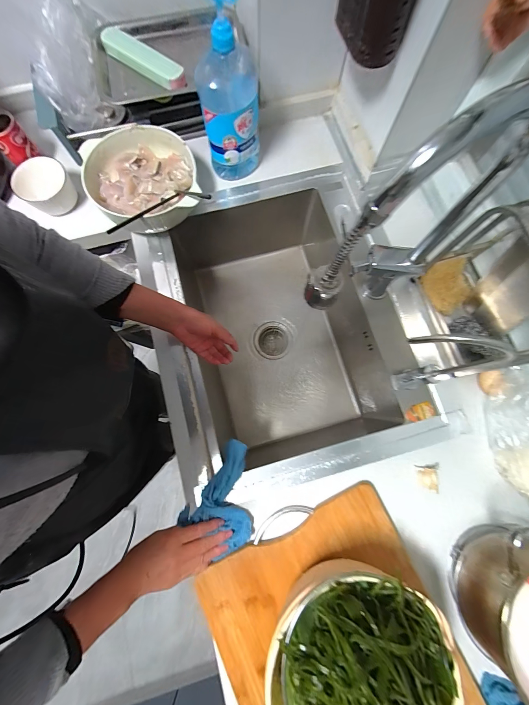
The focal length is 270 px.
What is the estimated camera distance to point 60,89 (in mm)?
525

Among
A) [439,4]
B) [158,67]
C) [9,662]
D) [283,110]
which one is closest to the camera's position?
[9,662]

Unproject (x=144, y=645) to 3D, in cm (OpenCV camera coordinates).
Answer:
(-49.6, 121.2, 110.3)

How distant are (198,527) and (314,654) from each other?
0.739 feet

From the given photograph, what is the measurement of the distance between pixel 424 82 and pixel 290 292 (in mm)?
476

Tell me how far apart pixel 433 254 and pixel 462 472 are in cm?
40.3

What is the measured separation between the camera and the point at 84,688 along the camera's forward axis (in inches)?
41.68

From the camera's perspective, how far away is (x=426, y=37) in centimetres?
41.7

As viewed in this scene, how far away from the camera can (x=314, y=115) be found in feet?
2.123

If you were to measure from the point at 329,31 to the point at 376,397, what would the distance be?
67.5cm

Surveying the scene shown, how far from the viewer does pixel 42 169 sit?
0.530 meters

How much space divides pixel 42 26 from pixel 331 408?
0.943 m

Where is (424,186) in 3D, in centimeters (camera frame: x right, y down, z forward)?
(34.6, -36.0, 57.7)

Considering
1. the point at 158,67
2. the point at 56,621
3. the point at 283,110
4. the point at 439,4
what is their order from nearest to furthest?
the point at 56,621, the point at 439,4, the point at 158,67, the point at 283,110

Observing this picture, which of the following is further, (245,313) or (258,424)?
(245,313)

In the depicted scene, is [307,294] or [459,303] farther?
[459,303]

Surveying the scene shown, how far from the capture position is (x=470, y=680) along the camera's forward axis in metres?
0.406

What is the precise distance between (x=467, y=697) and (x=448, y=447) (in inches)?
13.84

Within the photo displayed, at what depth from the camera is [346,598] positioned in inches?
12.51

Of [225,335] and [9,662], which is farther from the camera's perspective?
[225,335]

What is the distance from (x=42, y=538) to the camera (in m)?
0.304

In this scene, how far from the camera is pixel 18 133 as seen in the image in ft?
1.736

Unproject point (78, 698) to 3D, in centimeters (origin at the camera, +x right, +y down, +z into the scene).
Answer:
(-72.8, 135.5, 104.3)
